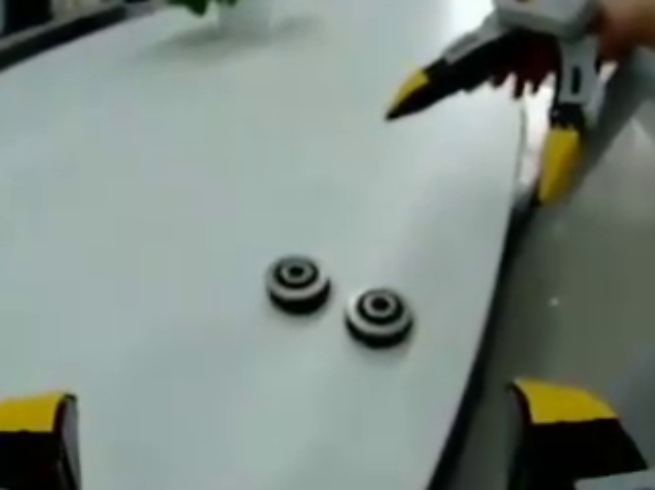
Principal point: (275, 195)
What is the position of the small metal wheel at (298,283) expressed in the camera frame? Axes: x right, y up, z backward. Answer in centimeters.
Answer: 0.9, -5.8, -28.5
